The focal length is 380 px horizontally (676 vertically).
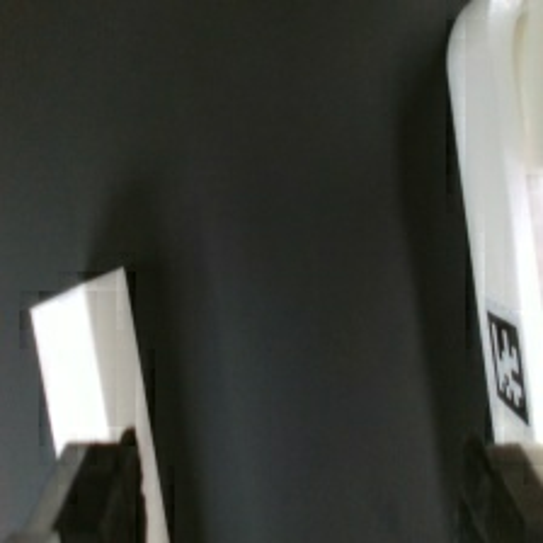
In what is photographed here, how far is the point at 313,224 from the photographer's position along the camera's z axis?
15.7 centimetres

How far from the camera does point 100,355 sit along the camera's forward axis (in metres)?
0.138

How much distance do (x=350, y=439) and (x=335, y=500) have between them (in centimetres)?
1.6

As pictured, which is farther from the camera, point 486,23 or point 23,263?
point 23,263

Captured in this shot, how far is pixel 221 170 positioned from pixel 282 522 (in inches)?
3.45

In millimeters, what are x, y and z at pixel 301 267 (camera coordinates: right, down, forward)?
(11, 0, 158)

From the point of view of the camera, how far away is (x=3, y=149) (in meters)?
0.161

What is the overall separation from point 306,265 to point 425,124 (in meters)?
0.056

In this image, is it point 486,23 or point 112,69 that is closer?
point 486,23

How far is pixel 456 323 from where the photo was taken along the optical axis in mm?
156

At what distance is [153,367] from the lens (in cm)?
16.3

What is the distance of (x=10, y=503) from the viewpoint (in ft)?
0.552

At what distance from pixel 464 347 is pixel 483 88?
59 millimetres

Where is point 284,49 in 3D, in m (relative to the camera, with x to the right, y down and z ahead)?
(0.004, -0.049, 0.153)

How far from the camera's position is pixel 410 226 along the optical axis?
0.508ft

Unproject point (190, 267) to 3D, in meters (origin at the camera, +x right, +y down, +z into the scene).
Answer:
(-0.036, 0.000, 0.160)

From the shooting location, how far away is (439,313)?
15.6 cm

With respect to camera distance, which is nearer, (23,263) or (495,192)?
(495,192)

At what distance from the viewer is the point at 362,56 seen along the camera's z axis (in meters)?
0.152

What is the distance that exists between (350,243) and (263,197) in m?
0.037

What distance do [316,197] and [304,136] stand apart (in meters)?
0.015
